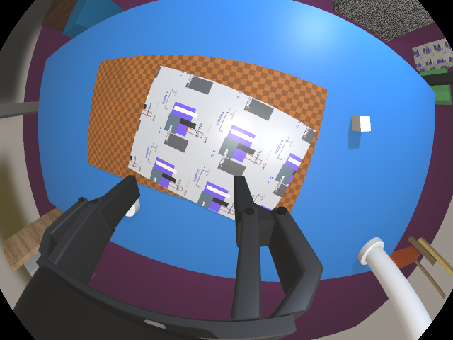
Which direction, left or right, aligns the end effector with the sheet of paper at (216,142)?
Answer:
The side of the gripper that the sheet of paper at (216,142) is on is the right.
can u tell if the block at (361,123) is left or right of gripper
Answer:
Compared with the jaws, the block at (361,123) is off to the right.
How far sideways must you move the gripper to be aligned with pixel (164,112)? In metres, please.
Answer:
The horizontal offset in the image from the tool tip to pixel (164,112) is 0.076 metres left.
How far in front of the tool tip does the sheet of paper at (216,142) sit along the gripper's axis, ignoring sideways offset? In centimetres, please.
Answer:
Moving straight along its axis, the tool tip reaches the level of the sheet of paper at (216,142) after 15.5 centimetres.
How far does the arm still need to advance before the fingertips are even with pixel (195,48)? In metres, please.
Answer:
To be level with pixel (195,48), the gripper must still advance 0.186 metres.
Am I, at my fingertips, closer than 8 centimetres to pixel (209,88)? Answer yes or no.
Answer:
No.
